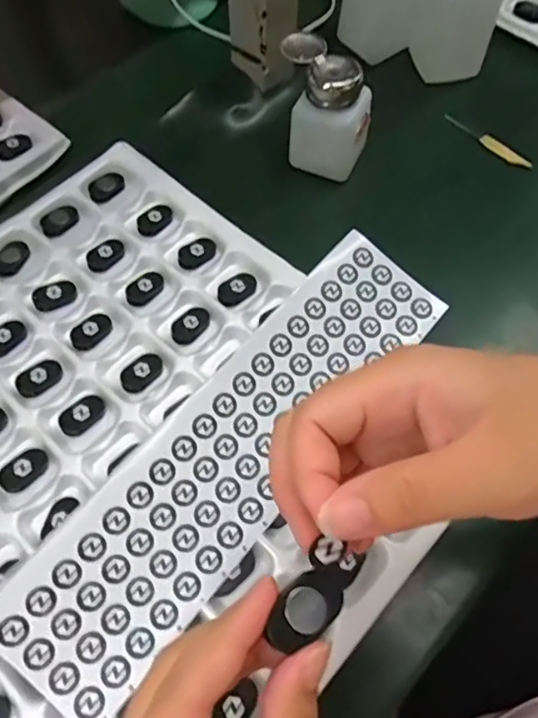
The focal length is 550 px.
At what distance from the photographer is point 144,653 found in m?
0.272

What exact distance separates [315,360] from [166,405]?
96 millimetres

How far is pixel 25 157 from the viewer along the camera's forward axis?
1.427 ft

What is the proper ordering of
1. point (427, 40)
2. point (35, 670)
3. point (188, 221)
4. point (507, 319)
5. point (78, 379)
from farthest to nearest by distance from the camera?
point (507, 319)
point (427, 40)
point (188, 221)
point (78, 379)
point (35, 670)

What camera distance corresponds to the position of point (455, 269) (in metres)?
0.641

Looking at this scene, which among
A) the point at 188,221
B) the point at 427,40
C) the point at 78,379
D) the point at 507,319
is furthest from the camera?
the point at 507,319

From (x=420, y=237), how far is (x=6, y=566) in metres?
0.524

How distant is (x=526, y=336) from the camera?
0.652 m

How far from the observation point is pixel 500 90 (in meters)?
0.494

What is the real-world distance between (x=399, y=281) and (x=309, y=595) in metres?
0.227

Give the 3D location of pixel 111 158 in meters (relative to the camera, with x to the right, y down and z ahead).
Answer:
(-0.120, -0.152, 0.421)

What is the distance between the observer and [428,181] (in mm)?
578

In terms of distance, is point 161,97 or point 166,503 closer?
point 166,503

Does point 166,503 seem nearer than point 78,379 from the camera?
Yes

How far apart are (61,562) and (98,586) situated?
22 millimetres

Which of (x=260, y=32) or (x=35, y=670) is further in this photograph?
(x=260, y=32)

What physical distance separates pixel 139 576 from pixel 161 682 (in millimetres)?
124

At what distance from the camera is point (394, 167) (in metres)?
0.591

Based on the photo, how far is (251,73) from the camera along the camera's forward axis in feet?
1.533

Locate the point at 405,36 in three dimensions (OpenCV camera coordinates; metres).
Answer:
(0.119, -0.283, 0.487)

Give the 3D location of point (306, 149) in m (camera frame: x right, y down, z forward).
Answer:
(0.029, -0.160, 0.423)

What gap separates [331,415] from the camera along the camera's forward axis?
18.9 centimetres

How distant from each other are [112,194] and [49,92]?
235 mm
